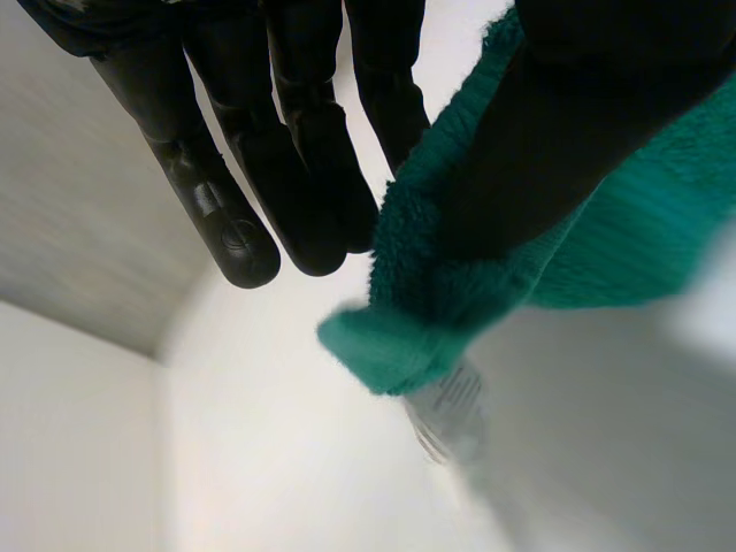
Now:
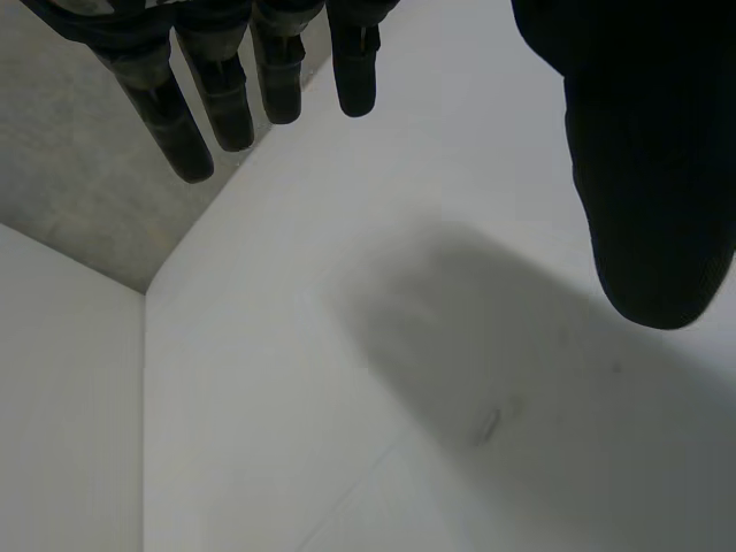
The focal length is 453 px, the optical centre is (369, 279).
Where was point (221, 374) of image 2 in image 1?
[244, 446]
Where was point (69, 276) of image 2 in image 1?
[82, 350]
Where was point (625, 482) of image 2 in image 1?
out of view
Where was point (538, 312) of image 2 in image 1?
[576, 375]
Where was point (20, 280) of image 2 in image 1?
[34, 361]
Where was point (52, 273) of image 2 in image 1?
[65, 349]
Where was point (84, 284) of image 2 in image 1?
[98, 357]
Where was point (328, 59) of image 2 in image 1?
hidden
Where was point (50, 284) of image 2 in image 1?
[64, 362]
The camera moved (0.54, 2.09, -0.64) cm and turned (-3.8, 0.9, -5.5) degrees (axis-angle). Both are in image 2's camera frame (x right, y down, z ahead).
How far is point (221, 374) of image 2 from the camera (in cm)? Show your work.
Same point in image 1: (244, 446)
Lens distortion: small
Without the rotation = (244, 446) rotated by (3.8, -0.9, 5.5) degrees = (225, 401)
Parallax in y = 401 - 374 = 27 px
Pixels from centre = 401 - 279 = 122 px
Depth = (focal length * move down - pixels from centre * move ahead) / parallax = (453 * 2.09 - 122 * (-0.64)) / 27 = (946.77 - (-78.08)) / 27 = 1024.85 / 27 = 38.0 cm
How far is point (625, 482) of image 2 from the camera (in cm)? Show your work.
Same point in image 1: out of view, so can't triangulate
Depth by eye ~ 14.6 cm
